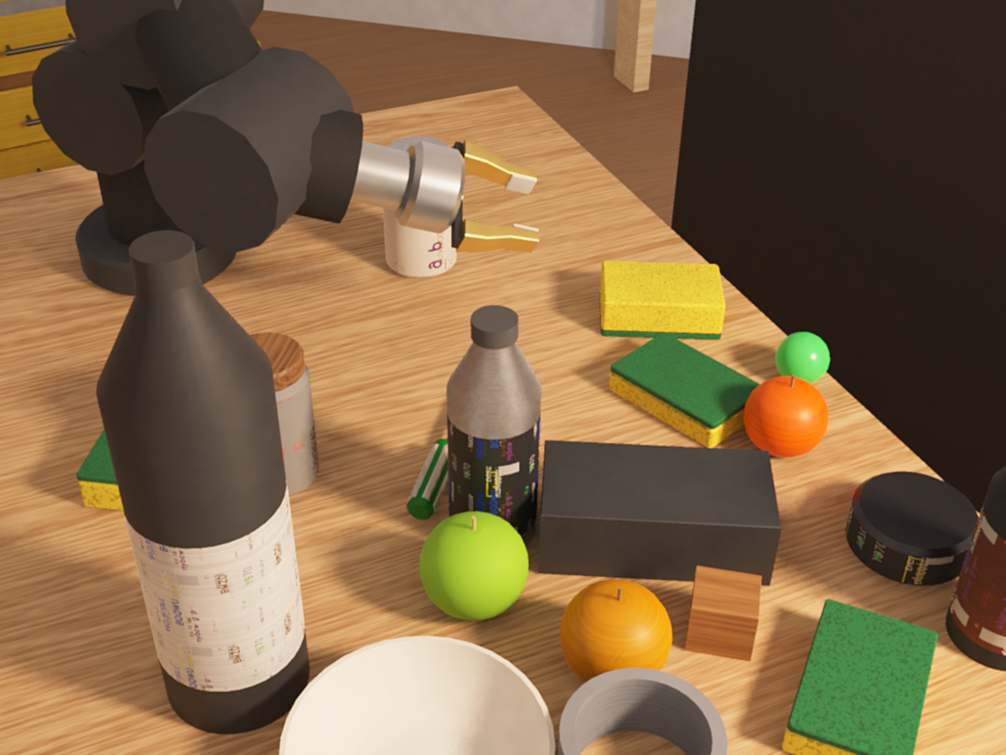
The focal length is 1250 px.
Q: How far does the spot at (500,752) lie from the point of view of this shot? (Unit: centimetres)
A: 72.4cm
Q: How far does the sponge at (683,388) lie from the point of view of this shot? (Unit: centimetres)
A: 97.3cm
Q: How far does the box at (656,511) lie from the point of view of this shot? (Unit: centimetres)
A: 81.9cm
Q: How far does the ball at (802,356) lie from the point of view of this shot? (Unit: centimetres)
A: 99.2cm
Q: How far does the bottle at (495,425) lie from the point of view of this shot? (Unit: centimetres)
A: 78.9cm
